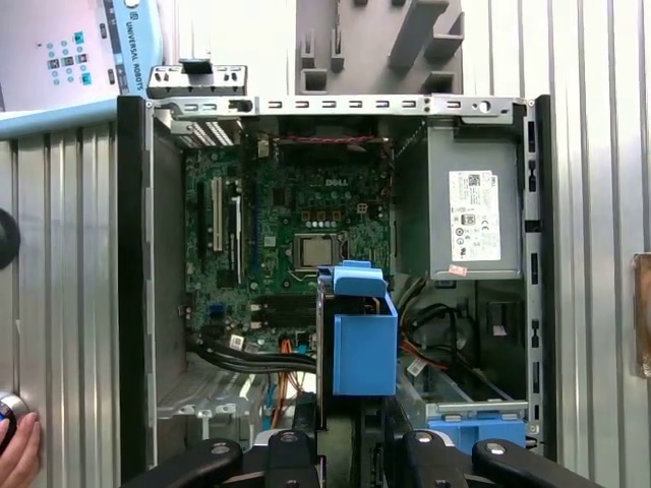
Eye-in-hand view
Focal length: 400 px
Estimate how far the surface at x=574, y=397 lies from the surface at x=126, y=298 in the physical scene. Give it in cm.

Approximately 53.3 cm

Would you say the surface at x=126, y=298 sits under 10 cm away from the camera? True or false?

False

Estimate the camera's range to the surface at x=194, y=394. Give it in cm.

Approximately 38.2 cm

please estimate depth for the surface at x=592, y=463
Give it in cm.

Approximately 50.8 cm

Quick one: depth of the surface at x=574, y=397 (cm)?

Approximately 50.8 cm

